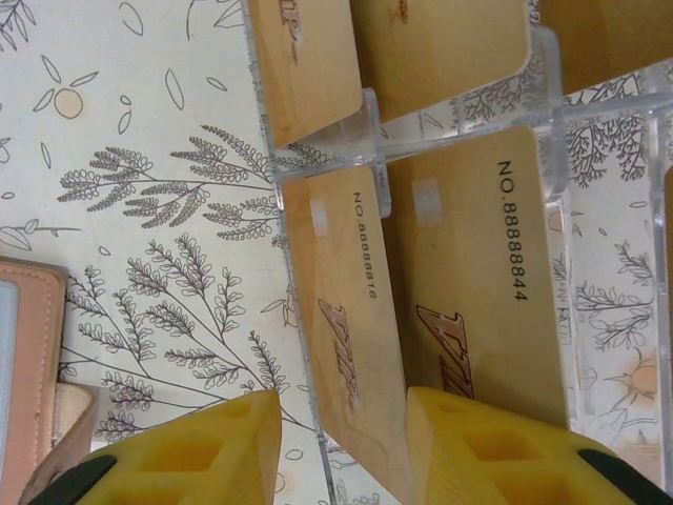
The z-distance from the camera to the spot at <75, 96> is 131mm.
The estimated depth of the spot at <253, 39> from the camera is 129mm.
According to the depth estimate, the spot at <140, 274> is 140mm from the camera.
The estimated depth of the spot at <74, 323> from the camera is 142mm.
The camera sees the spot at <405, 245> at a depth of 100mm.
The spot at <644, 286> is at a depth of 140mm.
